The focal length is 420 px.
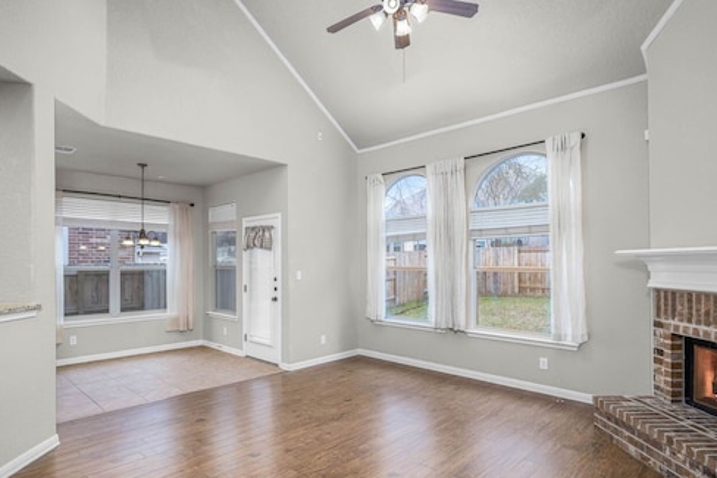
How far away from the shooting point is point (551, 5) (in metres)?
3.75

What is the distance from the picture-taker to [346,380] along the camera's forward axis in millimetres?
5208

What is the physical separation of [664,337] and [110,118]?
5287 mm

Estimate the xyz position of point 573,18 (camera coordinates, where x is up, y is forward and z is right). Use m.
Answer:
(1.98, 3.80, 1.93)

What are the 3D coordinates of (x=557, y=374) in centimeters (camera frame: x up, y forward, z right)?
(-144, 448, 212)

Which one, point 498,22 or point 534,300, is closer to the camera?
point 498,22

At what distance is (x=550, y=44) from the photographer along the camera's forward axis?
408cm

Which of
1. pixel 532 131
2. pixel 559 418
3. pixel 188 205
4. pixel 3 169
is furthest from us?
pixel 188 205

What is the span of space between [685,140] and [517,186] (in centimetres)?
180

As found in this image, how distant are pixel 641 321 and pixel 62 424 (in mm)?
5438

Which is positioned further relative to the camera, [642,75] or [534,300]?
[534,300]

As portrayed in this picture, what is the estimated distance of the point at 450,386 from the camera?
492cm

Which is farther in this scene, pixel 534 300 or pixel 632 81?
pixel 534 300

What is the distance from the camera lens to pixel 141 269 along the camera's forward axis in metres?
6.94

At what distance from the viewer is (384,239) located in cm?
614

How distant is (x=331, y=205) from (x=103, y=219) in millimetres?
3532

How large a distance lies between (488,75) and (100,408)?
5367 millimetres

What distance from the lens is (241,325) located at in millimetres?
6582

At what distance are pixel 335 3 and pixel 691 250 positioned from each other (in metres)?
3.99

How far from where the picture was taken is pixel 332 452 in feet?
10.7

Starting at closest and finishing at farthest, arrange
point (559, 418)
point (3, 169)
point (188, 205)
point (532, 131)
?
1. point (3, 169)
2. point (559, 418)
3. point (532, 131)
4. point (188, 205)

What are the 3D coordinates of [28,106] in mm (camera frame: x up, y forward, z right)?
(990, 3164, -2476)

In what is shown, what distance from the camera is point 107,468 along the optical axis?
3025 millimetres
